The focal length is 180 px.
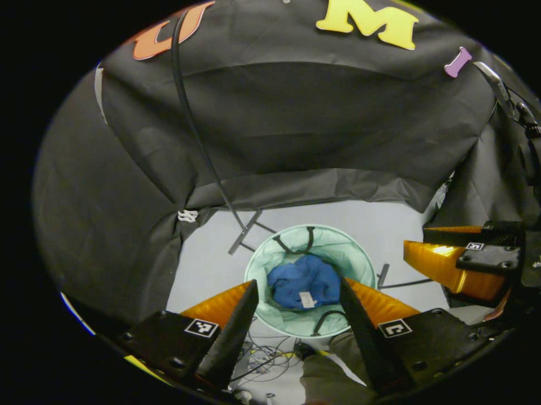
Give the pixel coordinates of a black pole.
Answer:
[191,123]

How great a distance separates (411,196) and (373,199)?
221 millimetres

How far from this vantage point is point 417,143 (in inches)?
20.40

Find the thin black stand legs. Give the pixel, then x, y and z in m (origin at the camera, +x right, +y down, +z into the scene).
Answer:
(240,239), at (-0.168, 0.227, 0.951)

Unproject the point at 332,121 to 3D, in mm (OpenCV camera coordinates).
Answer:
(204, -324, 542)

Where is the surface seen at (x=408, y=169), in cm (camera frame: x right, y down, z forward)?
(62.2, -18.4, 63.3)

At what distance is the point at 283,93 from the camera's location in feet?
1.490

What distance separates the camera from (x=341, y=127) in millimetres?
561

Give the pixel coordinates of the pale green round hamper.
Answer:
[269, 256]

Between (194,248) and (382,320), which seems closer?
(382,320)

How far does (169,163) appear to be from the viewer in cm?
69.7

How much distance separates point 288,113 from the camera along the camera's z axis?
522 mm

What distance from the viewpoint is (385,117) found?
487 mm

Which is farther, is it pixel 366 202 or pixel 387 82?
pixel 366 202

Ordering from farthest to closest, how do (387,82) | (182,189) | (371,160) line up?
(182,189) > (371,160) > (387,82)

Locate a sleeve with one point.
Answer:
(326, 376)

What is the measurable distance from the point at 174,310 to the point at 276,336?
0.591 metres

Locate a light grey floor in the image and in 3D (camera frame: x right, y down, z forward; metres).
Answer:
[208,248], at (-0.355, 0.285, 0.944)

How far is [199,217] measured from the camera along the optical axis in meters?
1.022

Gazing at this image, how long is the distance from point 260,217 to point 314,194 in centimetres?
34.2

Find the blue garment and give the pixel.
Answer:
[304, 285]

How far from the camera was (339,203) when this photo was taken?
3.244 ft

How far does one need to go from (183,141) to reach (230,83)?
0.317m
